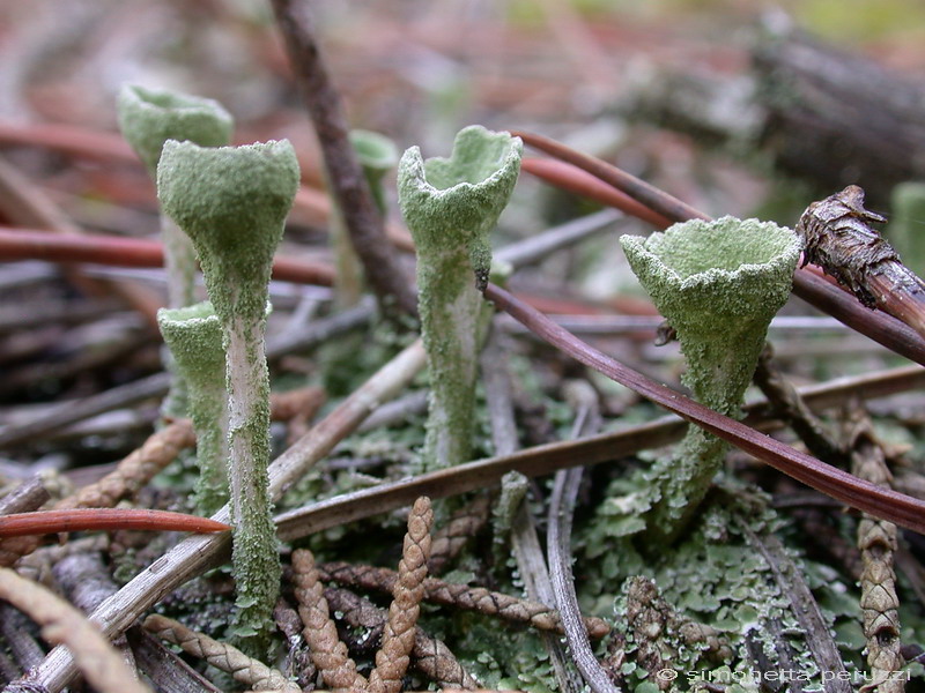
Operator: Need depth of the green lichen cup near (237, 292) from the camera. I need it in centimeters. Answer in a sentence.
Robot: From the lens, the green lichen cup near (237, 292) is about 4.8 centimeters away.
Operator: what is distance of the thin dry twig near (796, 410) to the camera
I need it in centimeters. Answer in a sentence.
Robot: The depth of the thin dry twig near (796, 410) is 5.8 centimeters.
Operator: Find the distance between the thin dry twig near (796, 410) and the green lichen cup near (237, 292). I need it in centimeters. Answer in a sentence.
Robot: The direct distance between the thin dry twig near (796, 410) and the green lichen cup near (237, 292) works out to 2.8 centimeters.
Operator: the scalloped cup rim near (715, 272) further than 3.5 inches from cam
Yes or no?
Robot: no
